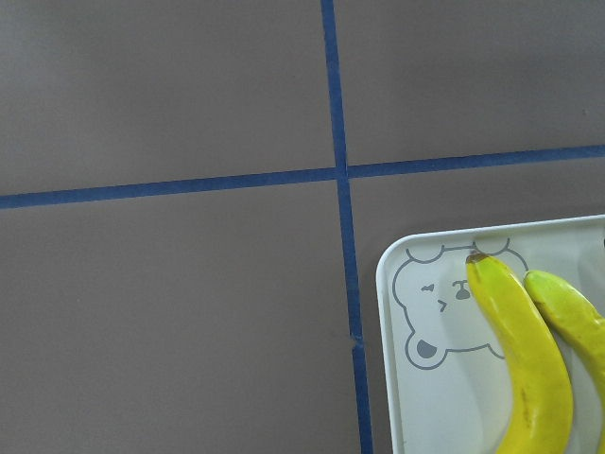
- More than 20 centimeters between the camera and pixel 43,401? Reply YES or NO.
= YES
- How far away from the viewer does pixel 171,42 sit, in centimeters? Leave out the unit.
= 34.1
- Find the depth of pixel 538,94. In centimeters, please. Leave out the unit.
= 36.0
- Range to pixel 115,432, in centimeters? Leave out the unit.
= 34.2
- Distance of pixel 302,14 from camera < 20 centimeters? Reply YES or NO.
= NO
